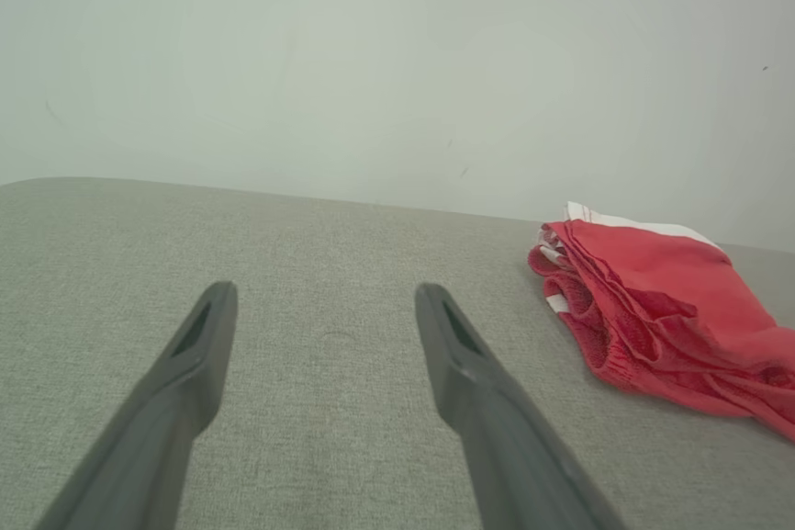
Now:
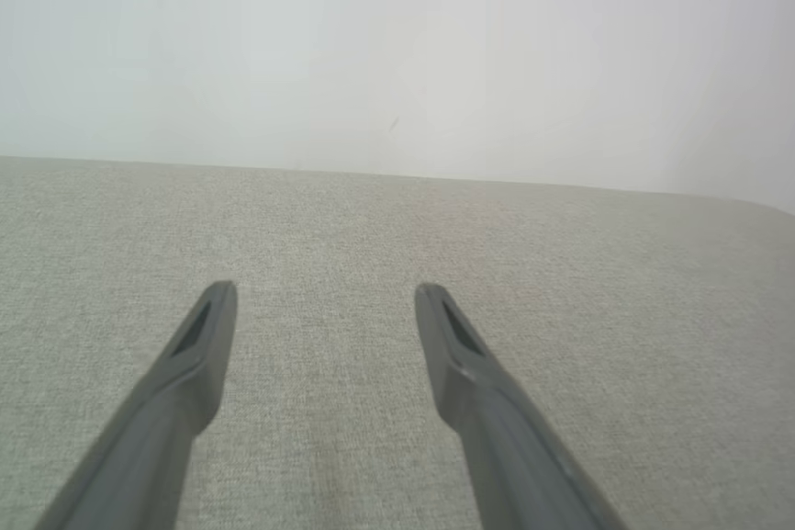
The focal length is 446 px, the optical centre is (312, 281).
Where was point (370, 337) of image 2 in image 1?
hidden
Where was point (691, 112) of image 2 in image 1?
[751, 170]
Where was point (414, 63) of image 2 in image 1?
[486, 120]
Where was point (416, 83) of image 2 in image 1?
[487, 136]
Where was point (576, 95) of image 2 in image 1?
[635, 151]
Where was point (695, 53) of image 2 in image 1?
[753, 117]
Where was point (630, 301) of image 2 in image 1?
hidden
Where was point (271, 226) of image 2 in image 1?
[370, 244]
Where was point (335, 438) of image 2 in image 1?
[422, 380]
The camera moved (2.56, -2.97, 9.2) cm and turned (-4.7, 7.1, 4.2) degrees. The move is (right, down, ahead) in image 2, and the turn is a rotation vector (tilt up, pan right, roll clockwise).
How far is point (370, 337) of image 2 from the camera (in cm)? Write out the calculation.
Match in image 1: hidden, so can't triangulate
Depth ≈ 21.8 cm
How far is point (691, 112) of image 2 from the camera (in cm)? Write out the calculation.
Match in image 1: (751, 170)
Lens distortion: too large to triangulate
Depth ≈ 62.3 cm
